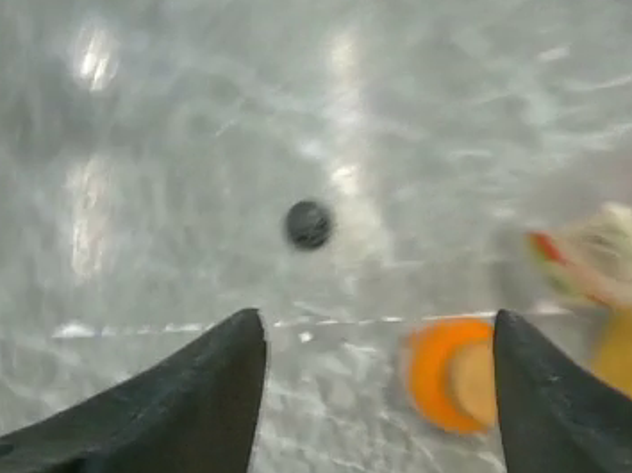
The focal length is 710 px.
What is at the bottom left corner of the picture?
A dark gripper finger
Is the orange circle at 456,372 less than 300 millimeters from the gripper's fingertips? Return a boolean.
True
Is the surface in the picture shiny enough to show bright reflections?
Yes, there are bright reflections on it.
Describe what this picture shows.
A gripper with two dark fingers is over a shiny grey surface with a small black round object, an orange round object with a tan part, and some blurry colourful items at the right edge.
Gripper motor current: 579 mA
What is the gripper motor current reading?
The gripper motor current is 579 mA.
